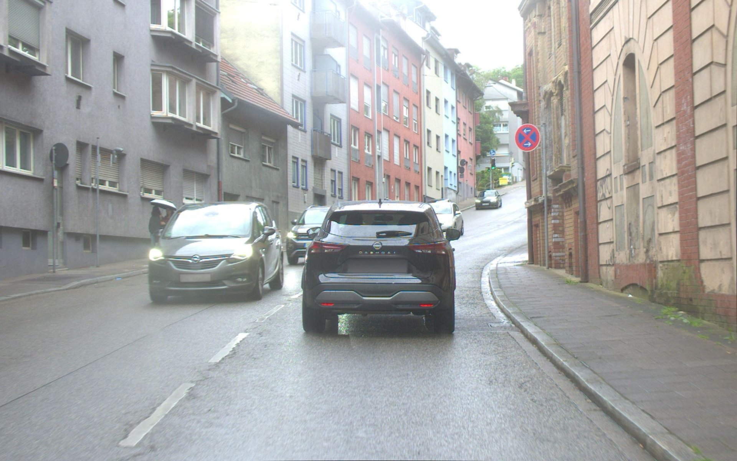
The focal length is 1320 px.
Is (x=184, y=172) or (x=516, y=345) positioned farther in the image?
(x=184, y=172)

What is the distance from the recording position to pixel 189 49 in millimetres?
43707

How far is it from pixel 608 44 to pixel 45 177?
1515 centimetres

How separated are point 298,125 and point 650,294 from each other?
129ft

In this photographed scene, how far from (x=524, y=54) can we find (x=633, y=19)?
8258 mm

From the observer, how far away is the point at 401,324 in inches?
579

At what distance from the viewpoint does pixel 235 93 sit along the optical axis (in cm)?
4792

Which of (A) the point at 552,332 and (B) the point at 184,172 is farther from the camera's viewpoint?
(B) the point at 184,172

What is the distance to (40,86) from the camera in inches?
1233

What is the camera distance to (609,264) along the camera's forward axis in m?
22.4

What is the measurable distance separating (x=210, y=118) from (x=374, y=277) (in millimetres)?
30973

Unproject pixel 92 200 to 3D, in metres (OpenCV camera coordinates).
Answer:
(-7.28, -0.67, 35.02)

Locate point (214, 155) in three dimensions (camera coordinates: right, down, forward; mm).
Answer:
(-5310, -2469, 46112)

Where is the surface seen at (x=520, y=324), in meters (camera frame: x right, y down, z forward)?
(2.02, 1.28, 17.22)

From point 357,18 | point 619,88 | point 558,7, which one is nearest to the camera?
point 619,88

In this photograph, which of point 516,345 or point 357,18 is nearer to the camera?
point 516,345

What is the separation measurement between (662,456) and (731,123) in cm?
696

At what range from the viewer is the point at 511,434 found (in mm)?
9003

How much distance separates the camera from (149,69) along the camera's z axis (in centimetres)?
3988

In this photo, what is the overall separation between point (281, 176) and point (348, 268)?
39.8 m

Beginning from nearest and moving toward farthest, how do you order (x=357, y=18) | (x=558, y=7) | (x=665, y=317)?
1. (x=665, y=317)
2. (x=558, y=7)
3. (x=357, y=18)

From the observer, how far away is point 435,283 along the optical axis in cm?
1465

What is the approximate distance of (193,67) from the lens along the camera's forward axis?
145 ft
